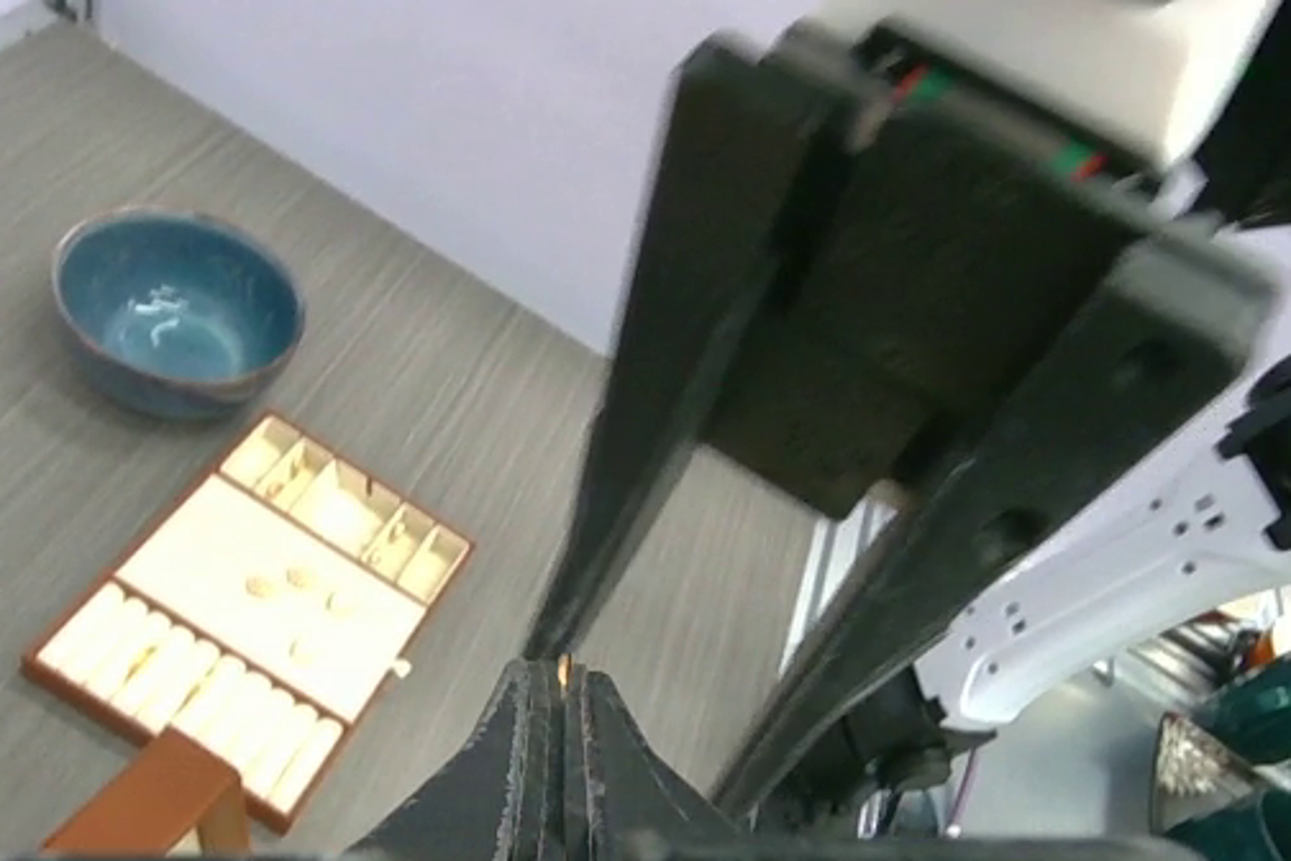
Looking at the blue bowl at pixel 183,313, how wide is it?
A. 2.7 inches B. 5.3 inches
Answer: B.
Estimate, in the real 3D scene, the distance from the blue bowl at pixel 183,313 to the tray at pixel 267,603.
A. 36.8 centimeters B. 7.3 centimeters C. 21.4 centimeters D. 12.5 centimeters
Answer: C.
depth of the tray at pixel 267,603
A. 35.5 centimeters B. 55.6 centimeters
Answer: B.
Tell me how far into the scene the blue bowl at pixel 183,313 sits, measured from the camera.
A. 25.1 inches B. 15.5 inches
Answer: A.
